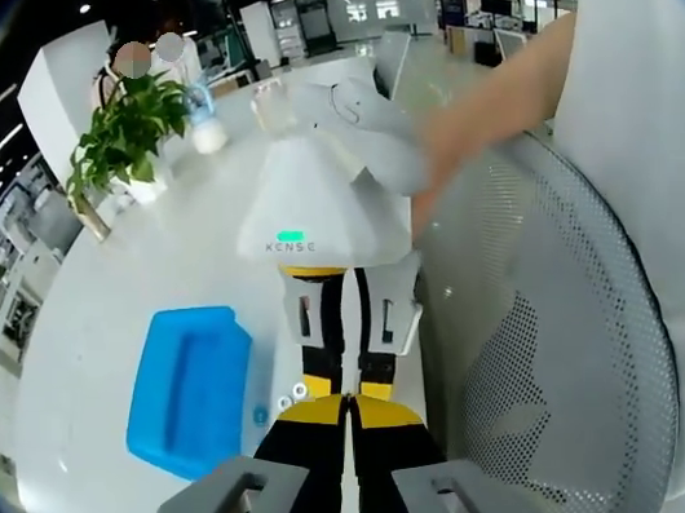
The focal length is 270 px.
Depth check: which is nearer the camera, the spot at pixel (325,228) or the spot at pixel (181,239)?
The spot at pixel (325,228)
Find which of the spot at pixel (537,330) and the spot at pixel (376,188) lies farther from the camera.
The spot at pixel (537,330)
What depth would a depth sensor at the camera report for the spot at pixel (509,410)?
Approx. 15.7 centimeters
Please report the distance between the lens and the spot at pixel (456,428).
Approx. 19.0 centimeters
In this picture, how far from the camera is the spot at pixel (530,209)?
Approx. 17.9 centimeters
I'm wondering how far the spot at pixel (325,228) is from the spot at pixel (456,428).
Approx. 21.8 centimeters
